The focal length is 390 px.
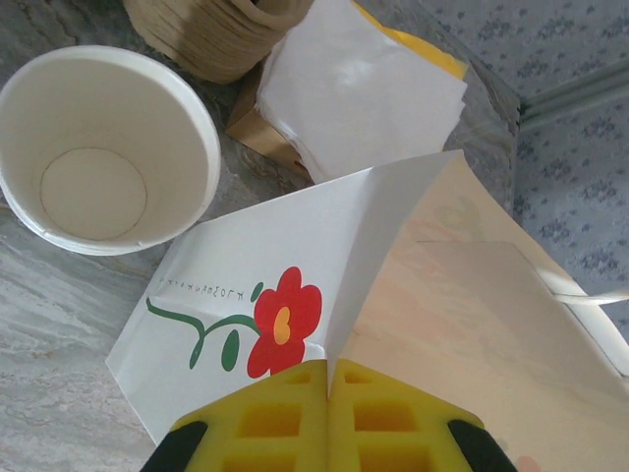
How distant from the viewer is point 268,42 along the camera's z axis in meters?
0.267

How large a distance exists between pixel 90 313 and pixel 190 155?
6.42 inches

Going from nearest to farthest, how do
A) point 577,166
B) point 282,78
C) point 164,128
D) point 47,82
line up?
point 47,82 < point 164,128 < point 282,78 < point 577,166

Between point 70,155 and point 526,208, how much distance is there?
0.706m

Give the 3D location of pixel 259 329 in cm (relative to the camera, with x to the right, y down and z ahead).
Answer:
(-2.1, 3.3, 13.8)

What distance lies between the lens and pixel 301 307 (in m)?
0.123

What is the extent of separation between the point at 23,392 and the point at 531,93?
0.838 m

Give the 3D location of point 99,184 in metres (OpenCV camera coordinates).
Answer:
(-0.143, -0.034, 0.249)

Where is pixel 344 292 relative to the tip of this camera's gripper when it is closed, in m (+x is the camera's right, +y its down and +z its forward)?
(0.006, -0.020, 0.013)

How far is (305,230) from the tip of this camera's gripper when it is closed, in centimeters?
5.9

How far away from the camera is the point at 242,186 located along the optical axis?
0.365 m

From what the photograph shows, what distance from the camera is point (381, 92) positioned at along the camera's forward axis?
1.349ft

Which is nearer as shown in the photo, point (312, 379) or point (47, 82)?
point (312, 379)

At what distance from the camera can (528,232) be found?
682 millimetres

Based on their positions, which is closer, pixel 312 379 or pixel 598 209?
pixel 312 379

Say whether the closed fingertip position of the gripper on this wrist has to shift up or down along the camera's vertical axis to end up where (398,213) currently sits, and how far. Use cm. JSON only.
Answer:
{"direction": "up", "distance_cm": 4.1}

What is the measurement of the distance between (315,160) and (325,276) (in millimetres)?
242

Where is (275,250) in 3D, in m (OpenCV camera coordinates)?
(-0.017, 0.005, 0.150)

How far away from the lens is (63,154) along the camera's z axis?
23.8 centimetres

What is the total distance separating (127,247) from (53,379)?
0.576ft

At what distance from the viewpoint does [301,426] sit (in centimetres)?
6.2

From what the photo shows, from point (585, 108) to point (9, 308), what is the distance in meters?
0.832

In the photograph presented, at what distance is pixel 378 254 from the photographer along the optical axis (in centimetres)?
10.0

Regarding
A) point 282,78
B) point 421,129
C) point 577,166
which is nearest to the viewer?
point 282,78

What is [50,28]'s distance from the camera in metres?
0.291

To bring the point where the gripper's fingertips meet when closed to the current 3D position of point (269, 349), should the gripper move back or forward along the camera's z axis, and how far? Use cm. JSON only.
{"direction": "forward", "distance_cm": 3.5}
